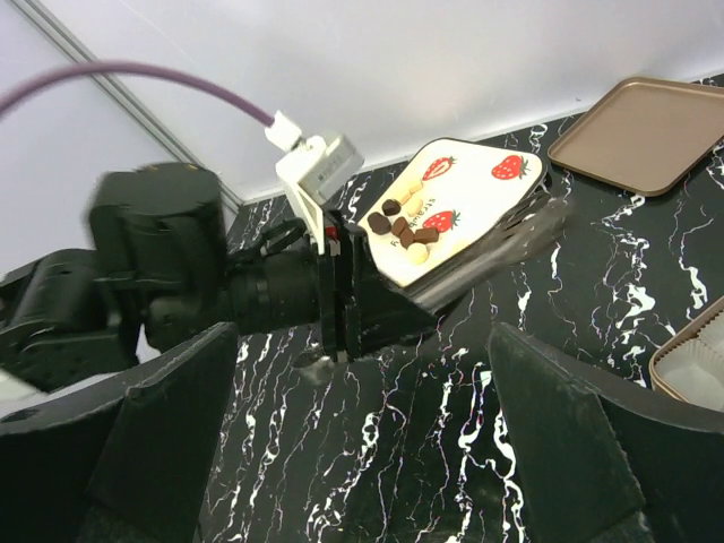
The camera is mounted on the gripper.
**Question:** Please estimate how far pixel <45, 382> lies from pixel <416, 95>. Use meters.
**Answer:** 0.700

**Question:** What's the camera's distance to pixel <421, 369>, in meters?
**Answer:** 0.574

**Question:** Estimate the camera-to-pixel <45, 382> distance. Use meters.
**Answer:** 0.261

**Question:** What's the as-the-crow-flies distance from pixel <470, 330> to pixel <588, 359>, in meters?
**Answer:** 0.144

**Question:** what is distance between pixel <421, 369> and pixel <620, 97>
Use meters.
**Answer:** 0.511

